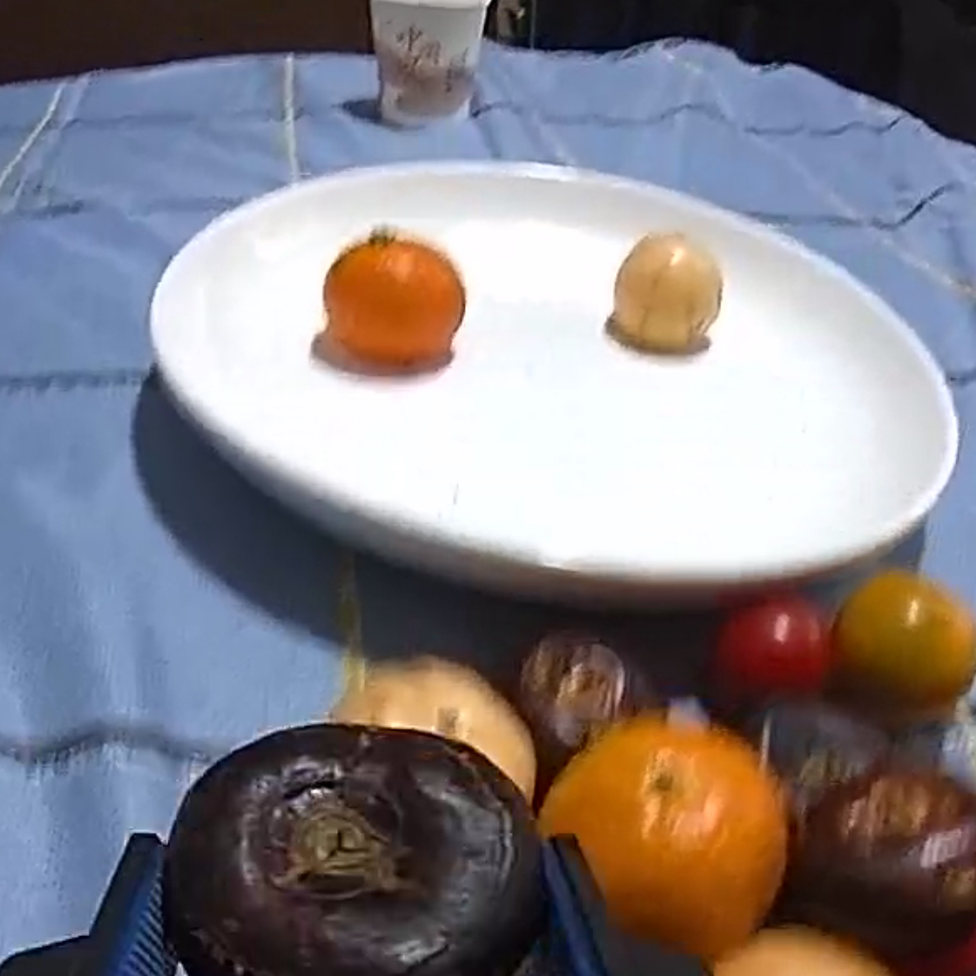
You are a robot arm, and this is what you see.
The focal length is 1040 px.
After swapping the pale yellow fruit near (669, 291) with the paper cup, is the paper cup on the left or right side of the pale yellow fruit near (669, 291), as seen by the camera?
Right.
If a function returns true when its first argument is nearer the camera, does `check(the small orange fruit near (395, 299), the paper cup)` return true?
Yes.
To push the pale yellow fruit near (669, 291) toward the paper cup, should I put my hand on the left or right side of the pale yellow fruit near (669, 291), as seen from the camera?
Right.
